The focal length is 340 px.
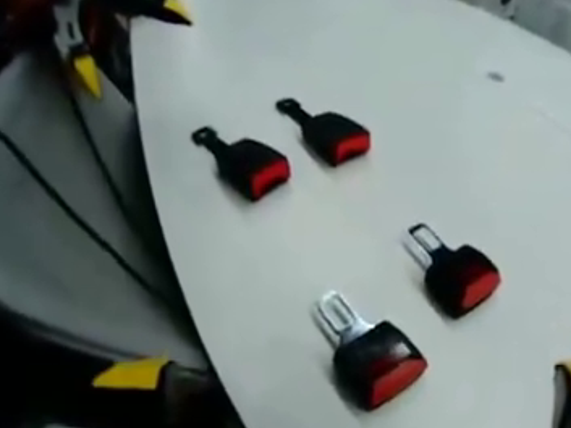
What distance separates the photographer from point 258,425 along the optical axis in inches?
7.55

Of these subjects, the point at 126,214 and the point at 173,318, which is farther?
the point at 126,214

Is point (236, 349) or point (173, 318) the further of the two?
point (173, 318)

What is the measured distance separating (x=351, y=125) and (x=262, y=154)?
105mm

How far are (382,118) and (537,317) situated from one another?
30.5 centimetres

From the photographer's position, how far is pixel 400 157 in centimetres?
36.4

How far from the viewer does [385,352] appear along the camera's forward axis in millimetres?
193

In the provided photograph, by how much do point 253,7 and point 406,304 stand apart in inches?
39.06

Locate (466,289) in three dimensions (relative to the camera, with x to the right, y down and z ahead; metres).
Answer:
(0.129, 0.056, 0.217)

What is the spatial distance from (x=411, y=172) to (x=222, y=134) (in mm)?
230

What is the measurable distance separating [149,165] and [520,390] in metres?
0.428

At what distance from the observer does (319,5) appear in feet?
2.917

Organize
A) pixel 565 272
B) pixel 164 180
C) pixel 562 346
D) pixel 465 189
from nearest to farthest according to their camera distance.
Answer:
pixel 562 346 → pixel 565 272 → pixel 465 189 → pixel 164 180

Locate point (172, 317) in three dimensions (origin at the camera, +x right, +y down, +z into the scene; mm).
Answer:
(-98, 85, 268)

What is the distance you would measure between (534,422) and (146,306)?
306 mm

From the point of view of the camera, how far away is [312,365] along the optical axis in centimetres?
21.8

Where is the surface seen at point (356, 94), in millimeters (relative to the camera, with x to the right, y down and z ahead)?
(99, -175, 470)

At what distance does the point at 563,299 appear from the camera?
0.222 meters

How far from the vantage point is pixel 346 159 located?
357 mm

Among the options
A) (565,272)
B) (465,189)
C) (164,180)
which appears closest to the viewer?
(565,272)

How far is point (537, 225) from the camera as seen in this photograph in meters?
0.282

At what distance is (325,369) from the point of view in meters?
0.216
